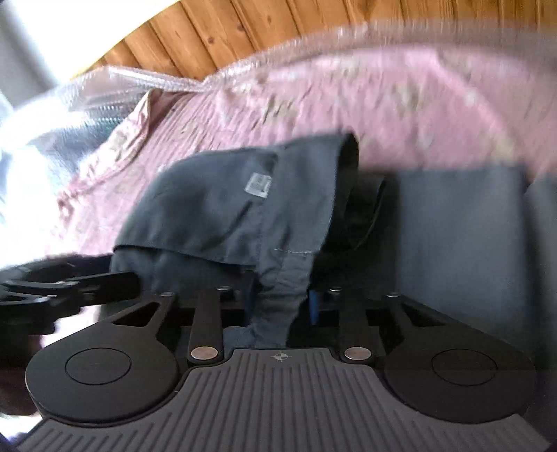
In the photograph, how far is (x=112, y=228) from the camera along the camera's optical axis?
0.983 feet

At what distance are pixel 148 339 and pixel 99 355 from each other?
16mm

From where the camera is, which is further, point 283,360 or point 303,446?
point 283,360

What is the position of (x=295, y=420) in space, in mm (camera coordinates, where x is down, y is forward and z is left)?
(37, 43, -2)

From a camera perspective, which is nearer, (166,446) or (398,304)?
(166,446)

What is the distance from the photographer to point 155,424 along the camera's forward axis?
0.037 m

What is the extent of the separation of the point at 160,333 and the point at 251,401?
0.119ft

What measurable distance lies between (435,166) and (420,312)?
0.157 m

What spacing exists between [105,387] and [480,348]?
0.326 feet

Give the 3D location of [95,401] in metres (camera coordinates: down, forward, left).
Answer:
(0.038, 0.039, 0.044)

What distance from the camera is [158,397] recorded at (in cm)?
4.3

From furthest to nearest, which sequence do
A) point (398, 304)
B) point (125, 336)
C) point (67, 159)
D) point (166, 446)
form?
1. point (67, 159)
2. point (398, 304)
3. point (125, 336)
4. point (166, 446)

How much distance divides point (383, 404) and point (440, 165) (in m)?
0.200

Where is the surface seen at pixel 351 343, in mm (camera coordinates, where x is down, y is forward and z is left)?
(29, 65, -18)

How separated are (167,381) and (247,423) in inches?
0.81

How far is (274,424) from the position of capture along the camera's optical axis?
0.137ft

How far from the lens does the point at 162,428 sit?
3.7 cm

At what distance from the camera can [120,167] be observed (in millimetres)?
382

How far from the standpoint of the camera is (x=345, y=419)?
0.042 m

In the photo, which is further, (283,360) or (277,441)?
(283,360)

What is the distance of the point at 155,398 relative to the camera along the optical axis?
0.043m

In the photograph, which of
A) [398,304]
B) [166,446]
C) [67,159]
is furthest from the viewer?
[67,159]

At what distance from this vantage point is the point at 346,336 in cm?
6.8
